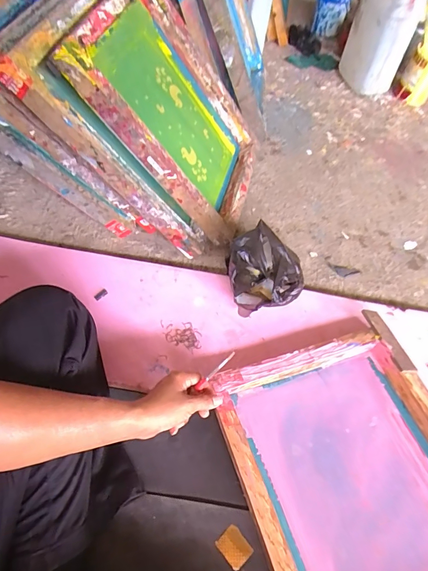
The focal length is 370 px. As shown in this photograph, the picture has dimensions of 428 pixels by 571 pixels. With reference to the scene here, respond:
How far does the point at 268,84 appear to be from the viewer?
1176 millimetres

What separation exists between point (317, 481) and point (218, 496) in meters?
0.16

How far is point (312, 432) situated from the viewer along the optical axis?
2.018 feet

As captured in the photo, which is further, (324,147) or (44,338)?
(324,147)

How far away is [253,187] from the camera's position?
0.94 m

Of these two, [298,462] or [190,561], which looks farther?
[298,462]

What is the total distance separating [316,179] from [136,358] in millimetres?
655

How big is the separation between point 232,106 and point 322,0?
0.72 metres

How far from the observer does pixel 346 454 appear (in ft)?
1.98

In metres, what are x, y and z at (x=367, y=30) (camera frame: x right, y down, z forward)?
(0.435, -0.721, 1.090)

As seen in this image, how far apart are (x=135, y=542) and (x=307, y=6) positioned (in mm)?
1897

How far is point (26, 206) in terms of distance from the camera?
0.84m

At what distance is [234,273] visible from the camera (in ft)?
2.20

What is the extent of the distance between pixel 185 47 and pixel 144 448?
821 mm

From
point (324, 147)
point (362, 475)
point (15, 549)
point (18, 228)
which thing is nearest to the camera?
point (15, 549)

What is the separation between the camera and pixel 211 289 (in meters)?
0.75

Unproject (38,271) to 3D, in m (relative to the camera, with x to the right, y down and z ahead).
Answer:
(-0.351, -0.027, 0.734)

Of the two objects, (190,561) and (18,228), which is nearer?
(190,561)

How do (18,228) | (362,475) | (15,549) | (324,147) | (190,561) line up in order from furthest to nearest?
(324,147), (18,228), (362,475), (190,561), (15,549)

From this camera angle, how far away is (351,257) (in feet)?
2.78

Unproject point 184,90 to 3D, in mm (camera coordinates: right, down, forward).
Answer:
(-66, -434, 841)

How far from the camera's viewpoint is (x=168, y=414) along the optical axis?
510 millimetres

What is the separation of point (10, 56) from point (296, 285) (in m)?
0.57
